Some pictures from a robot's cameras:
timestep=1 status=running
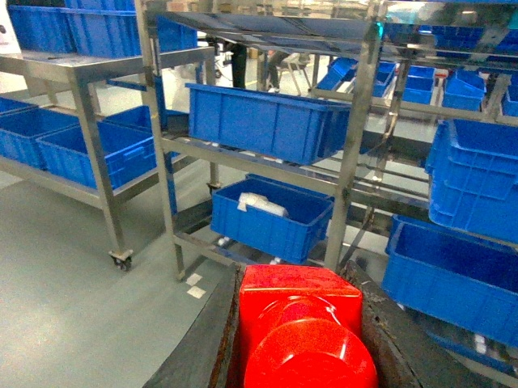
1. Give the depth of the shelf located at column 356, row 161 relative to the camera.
0.812m
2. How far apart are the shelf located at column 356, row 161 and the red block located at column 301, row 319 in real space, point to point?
0.785m
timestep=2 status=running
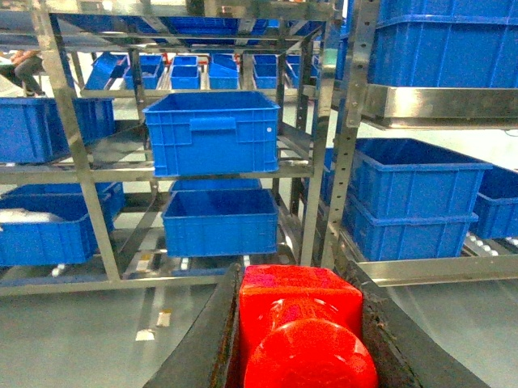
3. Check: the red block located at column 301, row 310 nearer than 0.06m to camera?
No
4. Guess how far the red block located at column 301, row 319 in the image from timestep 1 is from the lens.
0.070m
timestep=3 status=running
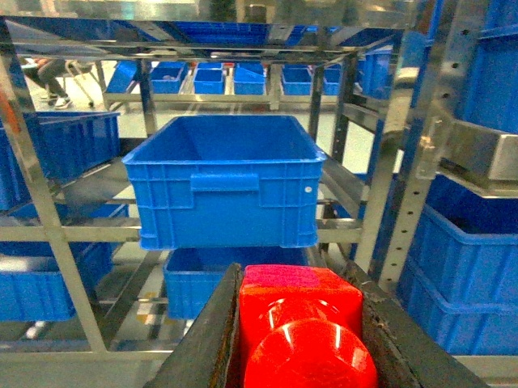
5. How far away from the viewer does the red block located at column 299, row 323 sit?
0.070m
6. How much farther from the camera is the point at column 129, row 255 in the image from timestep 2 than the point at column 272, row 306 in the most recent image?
1.204m
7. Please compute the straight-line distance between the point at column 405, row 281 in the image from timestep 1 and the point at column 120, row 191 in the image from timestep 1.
1.143m
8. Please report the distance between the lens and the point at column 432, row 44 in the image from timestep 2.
0.731m
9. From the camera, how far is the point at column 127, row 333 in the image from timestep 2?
1.240m
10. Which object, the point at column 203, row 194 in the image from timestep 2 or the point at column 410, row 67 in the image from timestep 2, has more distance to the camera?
The point at column 203, row 194 in the image from timestep 2
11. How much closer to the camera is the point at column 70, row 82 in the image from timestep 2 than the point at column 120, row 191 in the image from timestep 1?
0.552m
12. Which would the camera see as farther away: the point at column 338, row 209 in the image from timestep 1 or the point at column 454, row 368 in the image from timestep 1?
The point at column 338, row 209 in the image from timestep 1
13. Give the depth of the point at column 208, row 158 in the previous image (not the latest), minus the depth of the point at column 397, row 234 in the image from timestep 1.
-0.362m
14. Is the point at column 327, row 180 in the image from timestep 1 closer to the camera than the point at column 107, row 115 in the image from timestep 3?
Yes
